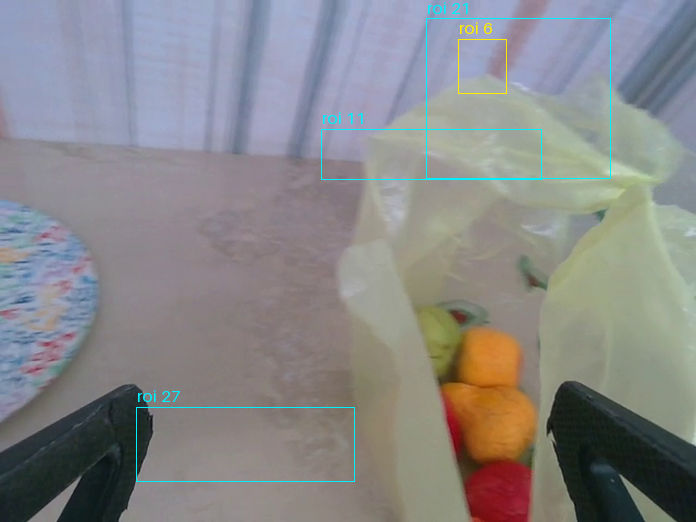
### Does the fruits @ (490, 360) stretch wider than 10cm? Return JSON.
{"estimate": false}

